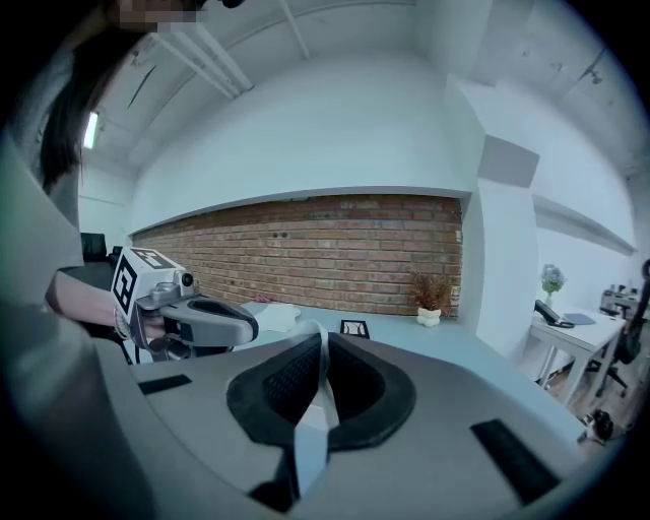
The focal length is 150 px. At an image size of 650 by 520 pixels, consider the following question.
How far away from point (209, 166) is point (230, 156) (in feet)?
0.89

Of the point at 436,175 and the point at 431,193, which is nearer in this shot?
the point at 436,175

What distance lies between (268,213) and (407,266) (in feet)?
3.10

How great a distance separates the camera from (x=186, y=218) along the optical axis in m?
1.29

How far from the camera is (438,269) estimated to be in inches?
29.01

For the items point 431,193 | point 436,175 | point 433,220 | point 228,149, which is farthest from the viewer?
point 228,149

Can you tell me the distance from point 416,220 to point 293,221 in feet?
2.44

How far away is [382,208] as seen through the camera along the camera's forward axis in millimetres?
818

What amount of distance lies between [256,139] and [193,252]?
3.904ft

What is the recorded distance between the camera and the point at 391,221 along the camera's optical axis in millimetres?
806

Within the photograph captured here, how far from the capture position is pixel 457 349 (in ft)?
1.31

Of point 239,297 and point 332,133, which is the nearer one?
point 332,133

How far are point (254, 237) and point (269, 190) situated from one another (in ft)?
1.18

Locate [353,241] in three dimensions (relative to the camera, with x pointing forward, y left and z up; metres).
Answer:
(0.859, -0.153, 0.102)

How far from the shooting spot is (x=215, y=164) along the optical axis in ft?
3.30

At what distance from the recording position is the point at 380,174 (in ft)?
2.27

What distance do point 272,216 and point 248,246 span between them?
28.7 centimetres

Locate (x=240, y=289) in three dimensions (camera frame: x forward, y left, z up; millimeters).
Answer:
(1059, 657, -234)

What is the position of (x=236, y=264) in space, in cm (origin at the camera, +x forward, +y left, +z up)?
(107.3, 69.6, -4.1)

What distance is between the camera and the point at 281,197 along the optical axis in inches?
35.27

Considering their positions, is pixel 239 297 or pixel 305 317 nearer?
pixel 305 317

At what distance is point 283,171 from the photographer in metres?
0.83

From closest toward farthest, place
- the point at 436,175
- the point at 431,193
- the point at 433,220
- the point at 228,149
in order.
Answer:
1. the point at 436,175
2. the point at 431,193
3. the point at 433,220
4. the point at 228,149
